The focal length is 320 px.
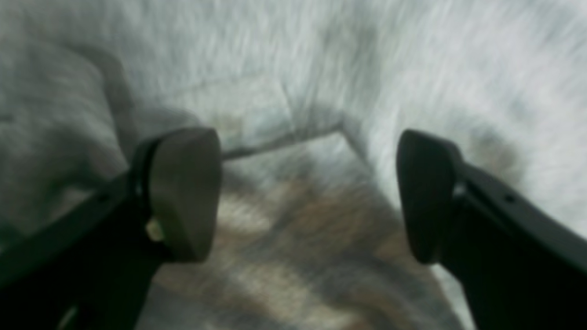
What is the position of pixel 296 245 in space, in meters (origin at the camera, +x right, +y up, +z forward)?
(0.001, -0.035, 0.138)

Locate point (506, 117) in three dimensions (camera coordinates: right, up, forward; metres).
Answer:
(0.090, 0.020, 0.130)

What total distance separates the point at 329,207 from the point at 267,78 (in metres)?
0.06

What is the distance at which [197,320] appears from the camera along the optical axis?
0.472ft

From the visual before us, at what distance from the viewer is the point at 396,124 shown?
0.436 ft

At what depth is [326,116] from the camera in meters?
0.13

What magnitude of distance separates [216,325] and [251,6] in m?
0.14

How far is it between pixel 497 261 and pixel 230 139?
0.344 feet

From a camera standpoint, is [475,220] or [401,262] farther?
[401,262]

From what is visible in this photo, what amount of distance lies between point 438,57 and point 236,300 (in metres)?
0.14

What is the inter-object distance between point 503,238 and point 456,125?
0.266 ft

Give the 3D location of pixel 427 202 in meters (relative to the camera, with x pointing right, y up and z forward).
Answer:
(0.036, -0.010, 0.084)

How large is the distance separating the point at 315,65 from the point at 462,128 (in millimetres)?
68

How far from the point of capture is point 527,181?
0.425 feet

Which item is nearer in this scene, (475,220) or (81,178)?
(475,220)

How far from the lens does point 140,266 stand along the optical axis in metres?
0.08

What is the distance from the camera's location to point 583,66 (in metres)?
0.13

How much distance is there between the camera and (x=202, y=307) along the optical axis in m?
0.14

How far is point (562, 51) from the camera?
127mm

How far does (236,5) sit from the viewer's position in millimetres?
136

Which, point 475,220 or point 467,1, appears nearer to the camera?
point 475,220
